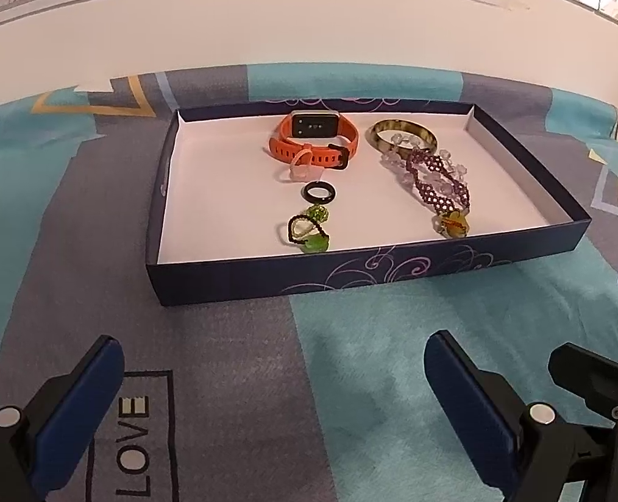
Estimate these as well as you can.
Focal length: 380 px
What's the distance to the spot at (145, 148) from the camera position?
approx. 29.9 cm
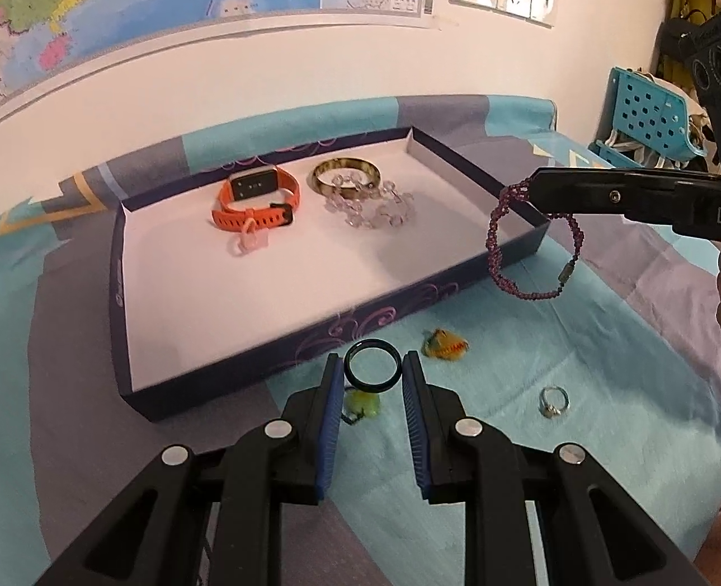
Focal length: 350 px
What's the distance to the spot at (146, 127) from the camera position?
approx. 26.4 cm
